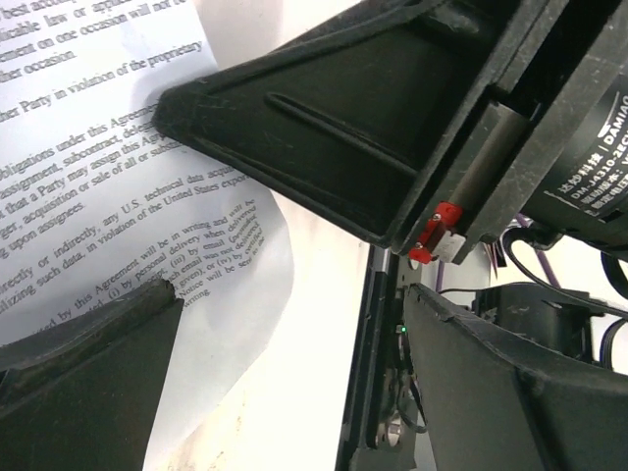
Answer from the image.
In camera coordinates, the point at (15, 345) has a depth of 0.085 metres.
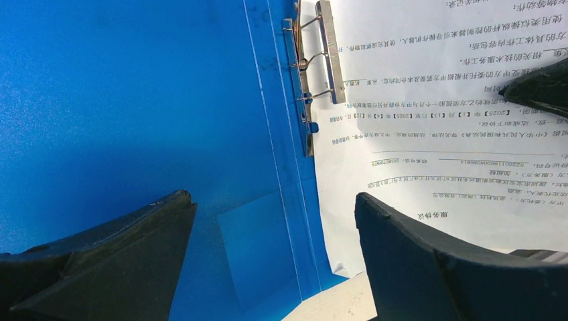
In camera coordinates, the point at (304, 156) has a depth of 0.220 metres.
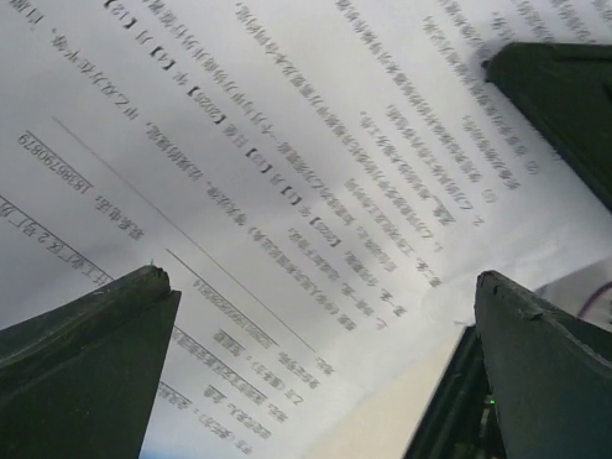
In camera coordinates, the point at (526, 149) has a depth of 0.184 metres.
